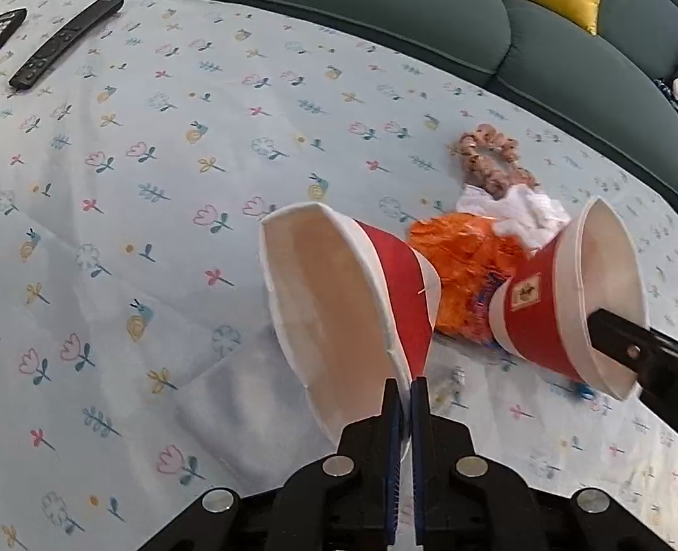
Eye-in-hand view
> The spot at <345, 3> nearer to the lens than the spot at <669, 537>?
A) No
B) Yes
A
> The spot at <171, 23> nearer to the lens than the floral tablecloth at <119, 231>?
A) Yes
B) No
B
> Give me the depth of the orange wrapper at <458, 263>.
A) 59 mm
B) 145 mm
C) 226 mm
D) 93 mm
C
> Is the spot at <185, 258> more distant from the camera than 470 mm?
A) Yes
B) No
B
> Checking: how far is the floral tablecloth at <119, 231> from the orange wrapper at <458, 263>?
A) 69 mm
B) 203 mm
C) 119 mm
B
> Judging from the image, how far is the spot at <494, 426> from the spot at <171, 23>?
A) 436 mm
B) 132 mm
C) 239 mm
A
